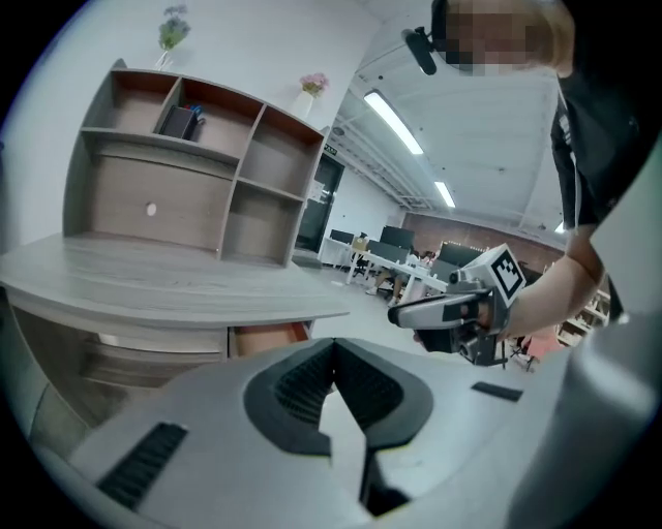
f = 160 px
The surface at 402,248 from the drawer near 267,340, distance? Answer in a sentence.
In the real scene, the surface at 402,248 and the drawer near 267,340 are separated by 5 ft, point to point.
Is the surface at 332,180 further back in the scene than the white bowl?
I'd need a view that shows the white bowl, and this one doesn't.
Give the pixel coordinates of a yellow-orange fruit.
I don't see the yellow-orange fruit anywhere in the frame.
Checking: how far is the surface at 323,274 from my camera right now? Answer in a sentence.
The distance from the camera to the surface at 323,274 is 7 ft.
